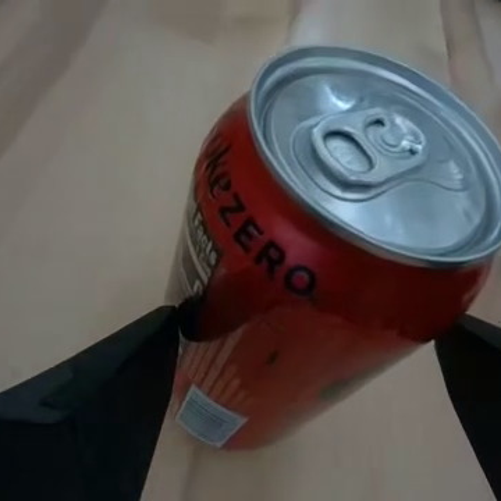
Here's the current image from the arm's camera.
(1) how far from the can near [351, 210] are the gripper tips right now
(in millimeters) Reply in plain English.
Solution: The Euclidean distance from the gripper fingertips to the can near [351, 210] is 43 millimeters.
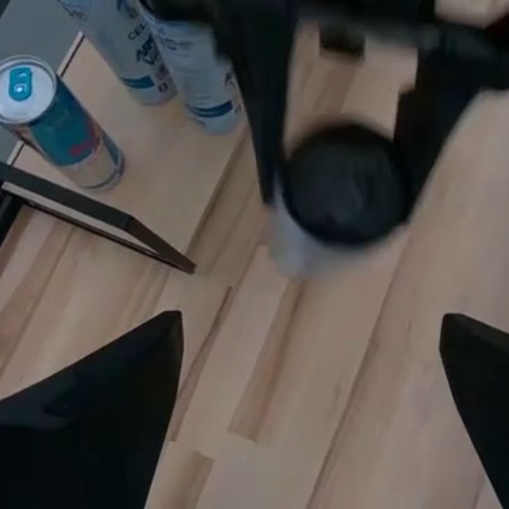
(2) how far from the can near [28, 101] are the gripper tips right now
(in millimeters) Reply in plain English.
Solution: The Euclidean distance from the gripper fingertips to the can near [28, 101] is 296 millimeters.
